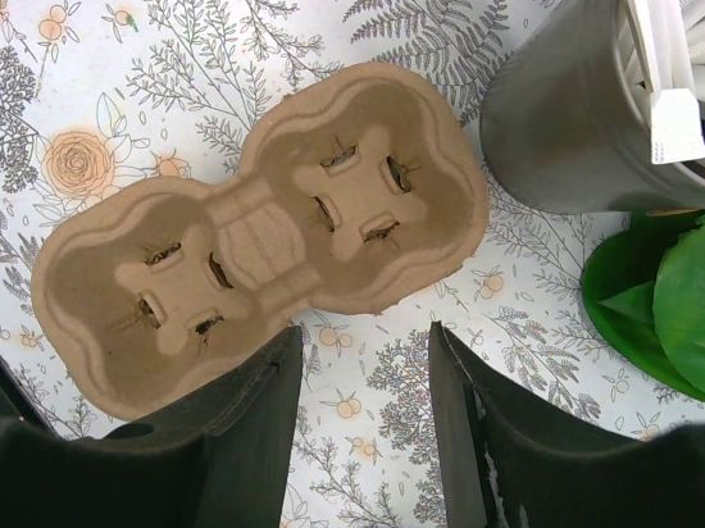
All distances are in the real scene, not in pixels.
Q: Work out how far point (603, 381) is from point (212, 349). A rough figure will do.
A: approx 24 centimeters
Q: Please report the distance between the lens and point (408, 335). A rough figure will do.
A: I'd estimate 31 centimeters.
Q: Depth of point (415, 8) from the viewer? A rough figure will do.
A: About 29 centimeters.
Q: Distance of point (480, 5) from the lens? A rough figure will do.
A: The camera is 29 centimeters from point (480, 5).
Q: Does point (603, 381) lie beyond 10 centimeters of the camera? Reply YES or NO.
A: YES
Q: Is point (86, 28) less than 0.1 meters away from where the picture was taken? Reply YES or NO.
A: NO
